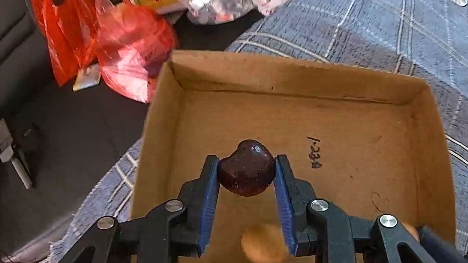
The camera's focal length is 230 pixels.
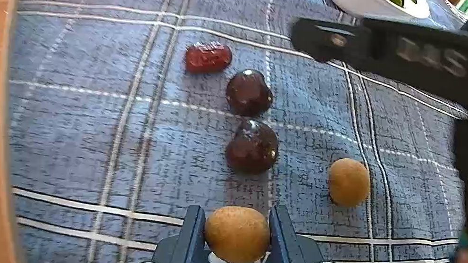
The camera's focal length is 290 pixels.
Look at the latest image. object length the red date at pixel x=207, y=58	31 millimeters
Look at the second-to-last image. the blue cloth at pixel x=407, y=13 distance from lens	233 millimeters
